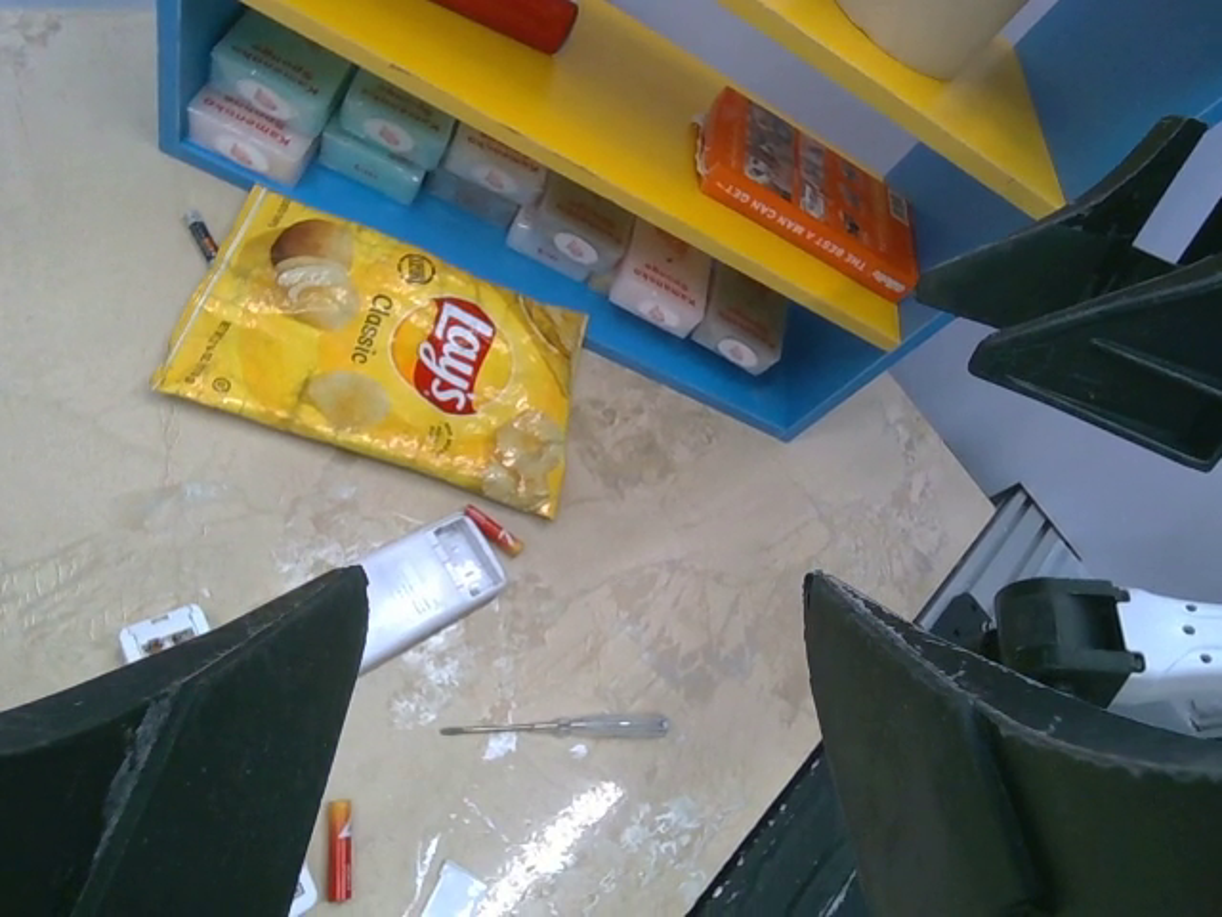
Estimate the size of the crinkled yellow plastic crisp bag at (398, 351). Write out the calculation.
Physical size: about 23.6 cm
Opposite edges: (201, 287), (568, 407)
Size in pixels = sqrt((568 - 201)^2 + (407 - 287)^2) = 386 px
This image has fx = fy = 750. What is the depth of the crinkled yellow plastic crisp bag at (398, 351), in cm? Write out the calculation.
Distance = focal length * physical size / size in pixels = 750 * 23.6 / 386 = 45.9 cm
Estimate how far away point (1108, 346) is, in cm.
23.8
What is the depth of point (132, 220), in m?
0.45
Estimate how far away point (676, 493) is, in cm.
55.9
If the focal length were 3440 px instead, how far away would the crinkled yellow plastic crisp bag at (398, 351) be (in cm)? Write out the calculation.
Distance = focal length * physical size / size in pixels = 3440 * 23.6 / 386 = 210.3 cm
